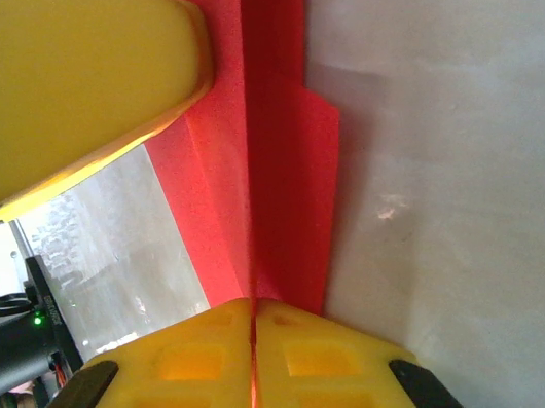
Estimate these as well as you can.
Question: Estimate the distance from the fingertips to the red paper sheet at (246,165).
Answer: The red paper sheet at (246,165) sits 0.036 m from the gripper's fingertips.

